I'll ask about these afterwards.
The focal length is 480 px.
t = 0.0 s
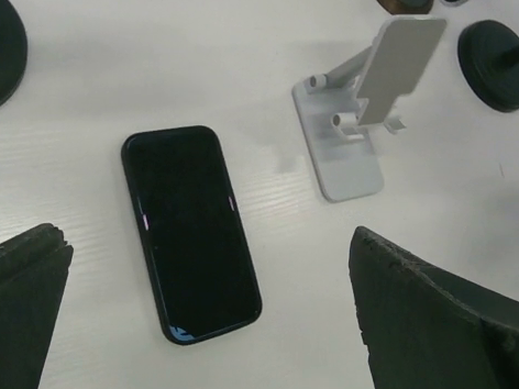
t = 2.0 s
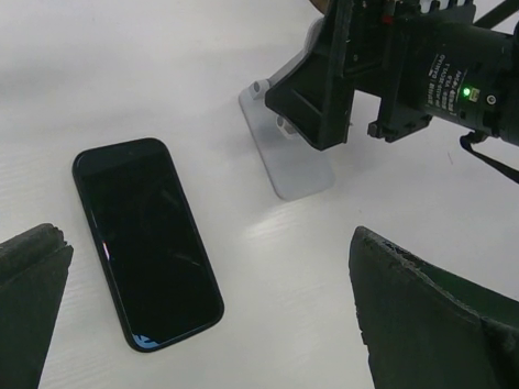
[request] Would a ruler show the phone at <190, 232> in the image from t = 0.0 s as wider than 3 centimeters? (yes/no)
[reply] yes
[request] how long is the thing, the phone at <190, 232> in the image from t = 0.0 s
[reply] approximately 15 centimeters
